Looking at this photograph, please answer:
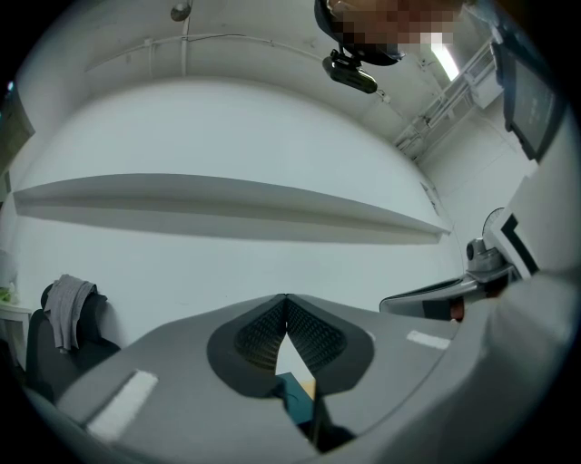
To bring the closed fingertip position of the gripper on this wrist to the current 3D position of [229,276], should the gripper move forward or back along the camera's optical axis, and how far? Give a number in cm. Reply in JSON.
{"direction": "forward", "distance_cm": 34.6}

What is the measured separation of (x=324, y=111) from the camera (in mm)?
1101

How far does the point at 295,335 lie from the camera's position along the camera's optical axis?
0.303ft

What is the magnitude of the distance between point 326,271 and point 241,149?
0.638 meters

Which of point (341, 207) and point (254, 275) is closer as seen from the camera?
point (254, 275)

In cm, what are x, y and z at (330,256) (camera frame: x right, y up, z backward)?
(19.7, -12.1, -63.5)

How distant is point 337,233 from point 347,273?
0.695 feet

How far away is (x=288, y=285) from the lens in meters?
0.516

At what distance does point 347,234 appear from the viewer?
0.726 metres

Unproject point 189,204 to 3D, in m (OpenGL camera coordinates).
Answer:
(-0.424, 0.113, -0.497)

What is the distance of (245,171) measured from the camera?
44.9 centimetres

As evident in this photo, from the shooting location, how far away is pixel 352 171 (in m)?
0.712

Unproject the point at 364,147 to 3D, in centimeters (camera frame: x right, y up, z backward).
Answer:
(66.3, 74.6, -101.5)

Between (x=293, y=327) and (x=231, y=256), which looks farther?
(x=231, y=256)

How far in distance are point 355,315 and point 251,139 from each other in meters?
0.689

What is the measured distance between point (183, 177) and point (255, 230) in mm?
334

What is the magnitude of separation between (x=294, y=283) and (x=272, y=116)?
940 mm

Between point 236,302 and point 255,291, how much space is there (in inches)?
3.08

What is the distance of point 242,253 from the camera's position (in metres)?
0.506

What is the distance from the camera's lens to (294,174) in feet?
1.721

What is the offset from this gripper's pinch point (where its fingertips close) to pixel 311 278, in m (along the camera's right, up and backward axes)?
(0.086, -0.150, -0.448)

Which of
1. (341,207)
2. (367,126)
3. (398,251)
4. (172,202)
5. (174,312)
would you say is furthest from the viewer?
(367,126)

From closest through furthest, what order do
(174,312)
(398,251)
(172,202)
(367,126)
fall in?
1. (174,312)
2. (172,202)
3. (398,251)
4. (367,126)

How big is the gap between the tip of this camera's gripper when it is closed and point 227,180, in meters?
0.447

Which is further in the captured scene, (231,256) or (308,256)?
(308,256)

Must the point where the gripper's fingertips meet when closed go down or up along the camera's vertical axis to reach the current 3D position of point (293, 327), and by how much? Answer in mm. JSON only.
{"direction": "down", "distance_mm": 23}

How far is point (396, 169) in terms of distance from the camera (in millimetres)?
1162
